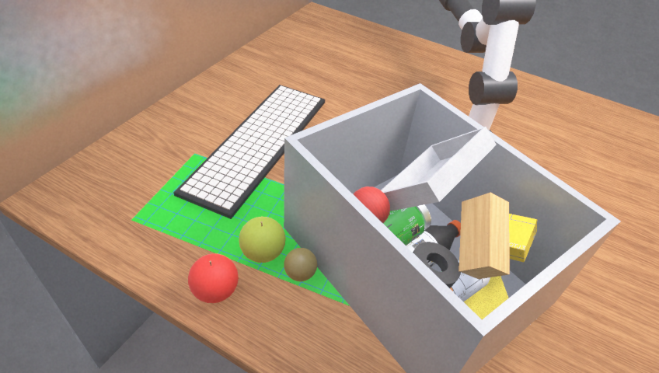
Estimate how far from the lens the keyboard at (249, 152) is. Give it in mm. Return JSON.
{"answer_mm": 992}
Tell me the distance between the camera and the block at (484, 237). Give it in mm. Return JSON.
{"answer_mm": 627}
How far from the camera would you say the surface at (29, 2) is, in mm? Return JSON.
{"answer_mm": 766}
